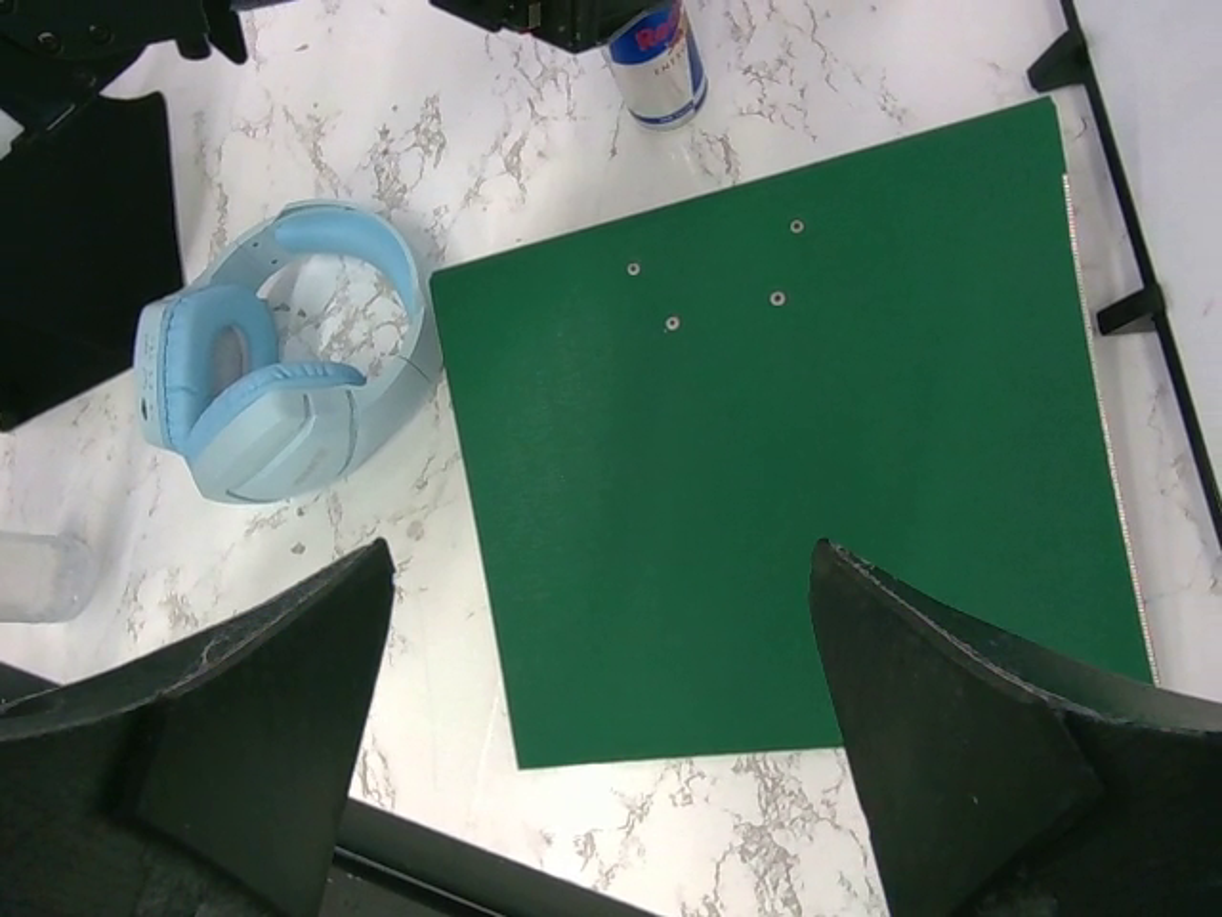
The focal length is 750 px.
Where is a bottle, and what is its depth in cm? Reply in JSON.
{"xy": [48, 572], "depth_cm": 53.9}
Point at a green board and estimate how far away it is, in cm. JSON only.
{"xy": [669, 430], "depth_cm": 38.3}
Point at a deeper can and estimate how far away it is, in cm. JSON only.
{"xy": [659, 75], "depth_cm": 42.0}
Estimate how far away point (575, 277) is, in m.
0.39
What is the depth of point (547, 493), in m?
0.41
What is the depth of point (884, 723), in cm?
10.8
